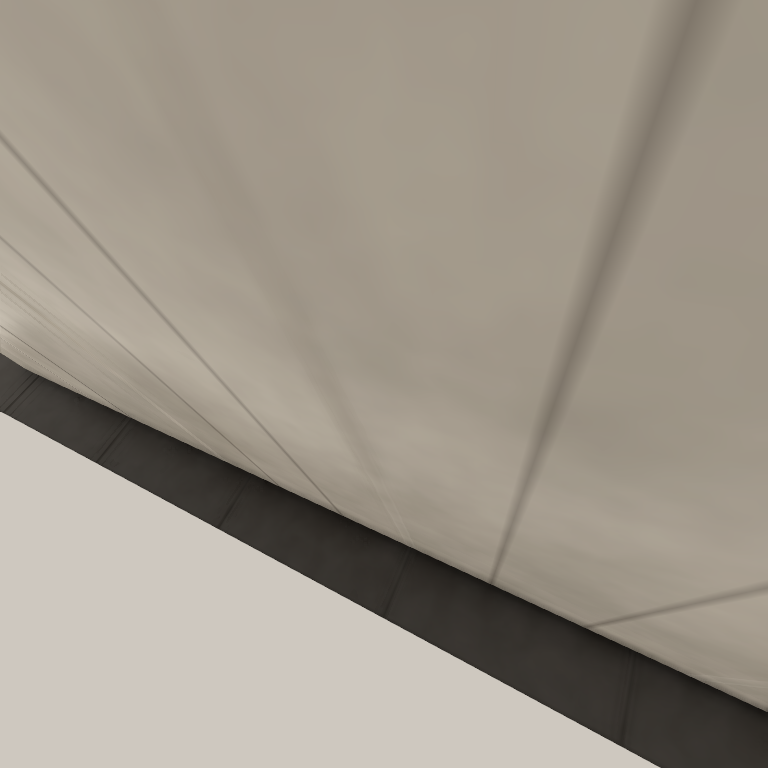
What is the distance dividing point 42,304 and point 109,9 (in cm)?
37.4

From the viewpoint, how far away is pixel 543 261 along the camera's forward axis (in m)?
0.111

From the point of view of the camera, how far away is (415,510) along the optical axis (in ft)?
1.364

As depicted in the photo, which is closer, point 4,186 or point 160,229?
point 160,229

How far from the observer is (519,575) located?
0.454m

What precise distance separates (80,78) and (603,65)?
147 millimetres

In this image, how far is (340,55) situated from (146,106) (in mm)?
73

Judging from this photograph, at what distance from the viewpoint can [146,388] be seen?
19.99 inches

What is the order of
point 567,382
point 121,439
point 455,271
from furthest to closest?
point 121,439 → point 567,382 → point 455,271

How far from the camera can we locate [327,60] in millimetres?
93

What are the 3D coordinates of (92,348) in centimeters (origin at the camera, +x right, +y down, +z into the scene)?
(-30.9, -3.8, 45.4)

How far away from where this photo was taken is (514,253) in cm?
11.3

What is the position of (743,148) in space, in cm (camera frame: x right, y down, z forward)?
(6.2, -4.0, 7.4)

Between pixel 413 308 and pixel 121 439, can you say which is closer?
pixel 413 308

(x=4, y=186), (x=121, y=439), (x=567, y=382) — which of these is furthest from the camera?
(x=121, y=439)

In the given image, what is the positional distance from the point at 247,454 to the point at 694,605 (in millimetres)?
496

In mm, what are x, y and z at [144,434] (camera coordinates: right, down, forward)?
(-456, 96, 815)

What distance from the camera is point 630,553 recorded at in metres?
0.257

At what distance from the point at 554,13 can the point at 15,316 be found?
2.041ft

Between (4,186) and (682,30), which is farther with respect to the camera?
(4,186)

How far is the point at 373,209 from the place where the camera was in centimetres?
12.2

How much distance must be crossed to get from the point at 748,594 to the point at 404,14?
0.305m

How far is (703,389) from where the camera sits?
0.404 ft
